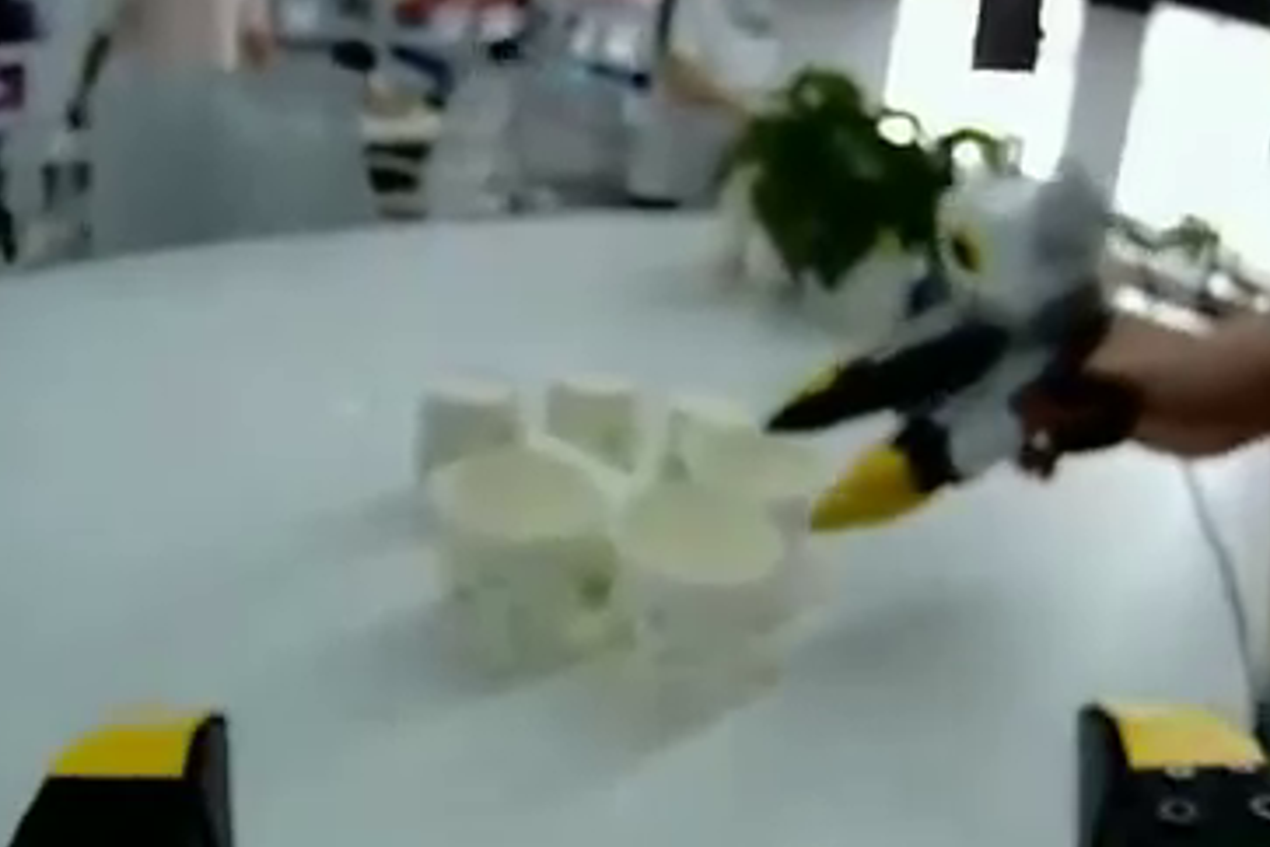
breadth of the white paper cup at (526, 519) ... 0.07 meters
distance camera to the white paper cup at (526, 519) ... 0.29 meters
